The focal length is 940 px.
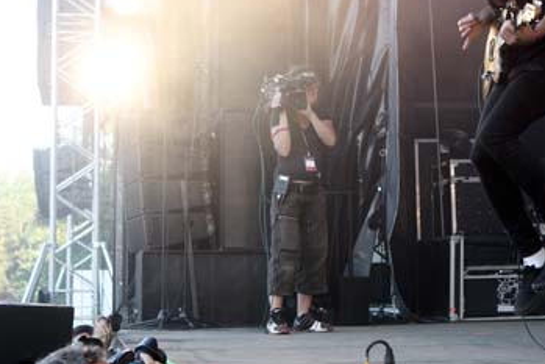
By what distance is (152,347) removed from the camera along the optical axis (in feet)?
9.38

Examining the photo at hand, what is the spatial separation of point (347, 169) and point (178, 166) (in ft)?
5.30

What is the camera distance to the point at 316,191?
6.88m

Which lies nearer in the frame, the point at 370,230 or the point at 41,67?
the point at 370,230

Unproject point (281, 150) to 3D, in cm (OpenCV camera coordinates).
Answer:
(7, -22, 672)

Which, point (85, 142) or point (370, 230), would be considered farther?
point (85, 142)

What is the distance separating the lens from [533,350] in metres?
4.77

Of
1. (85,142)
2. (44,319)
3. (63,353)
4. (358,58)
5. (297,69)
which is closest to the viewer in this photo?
(63,353)

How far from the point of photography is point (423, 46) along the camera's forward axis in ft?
26.2

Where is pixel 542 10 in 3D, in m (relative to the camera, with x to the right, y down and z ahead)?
(1.08, -0.69, 3.78)

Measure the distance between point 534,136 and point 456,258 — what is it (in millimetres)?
3173

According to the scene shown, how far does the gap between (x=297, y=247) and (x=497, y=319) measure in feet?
8.10

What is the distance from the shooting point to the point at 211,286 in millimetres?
8003

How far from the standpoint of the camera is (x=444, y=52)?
8634mm

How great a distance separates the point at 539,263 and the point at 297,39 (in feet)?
15.9

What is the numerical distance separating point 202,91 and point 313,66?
6.49 feet

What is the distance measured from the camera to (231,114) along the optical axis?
8234 millimetres

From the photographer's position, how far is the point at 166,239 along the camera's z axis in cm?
860

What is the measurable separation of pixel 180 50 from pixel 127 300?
11.9 feet

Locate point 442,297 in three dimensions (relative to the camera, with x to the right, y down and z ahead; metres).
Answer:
(1.53, 1.03, 8.58)

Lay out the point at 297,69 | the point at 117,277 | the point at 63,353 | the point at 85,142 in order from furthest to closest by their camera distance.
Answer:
the point at 85,142
the point at 117,277
the point at 297,69
the point at 63,353

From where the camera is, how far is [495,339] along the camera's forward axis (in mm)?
5692

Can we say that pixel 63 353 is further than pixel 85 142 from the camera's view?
No
